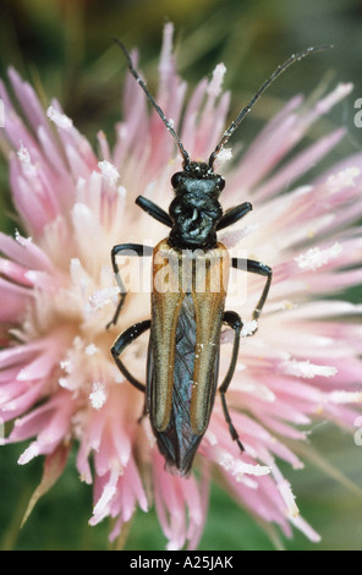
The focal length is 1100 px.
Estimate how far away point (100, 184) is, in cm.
3.6
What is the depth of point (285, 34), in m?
0.047
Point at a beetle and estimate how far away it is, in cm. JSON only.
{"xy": [188, 300], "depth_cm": 3.5}
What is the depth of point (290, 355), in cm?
3.7
